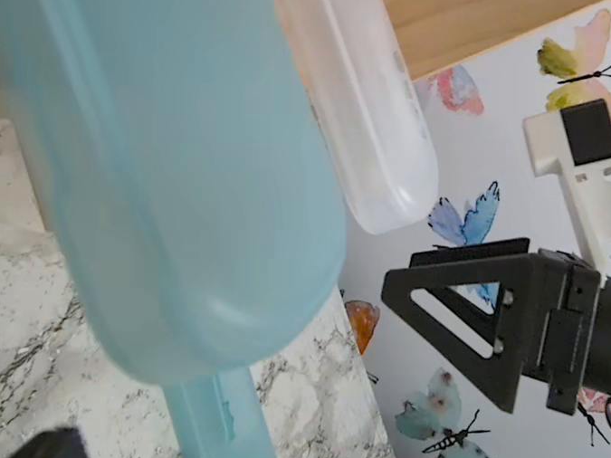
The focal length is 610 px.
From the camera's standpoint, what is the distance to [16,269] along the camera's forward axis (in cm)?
36.4

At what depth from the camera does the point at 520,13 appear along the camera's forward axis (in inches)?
9.80

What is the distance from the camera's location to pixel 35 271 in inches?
14.77

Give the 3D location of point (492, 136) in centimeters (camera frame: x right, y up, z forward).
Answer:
(21.5, 9.9, 66.6)

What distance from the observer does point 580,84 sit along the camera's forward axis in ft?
2.016

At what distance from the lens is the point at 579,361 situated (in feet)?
0.879

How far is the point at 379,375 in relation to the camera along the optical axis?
792 mm

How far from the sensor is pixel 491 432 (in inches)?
29.34

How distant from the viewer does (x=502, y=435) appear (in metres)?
0.741

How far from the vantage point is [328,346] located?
678 millimetres
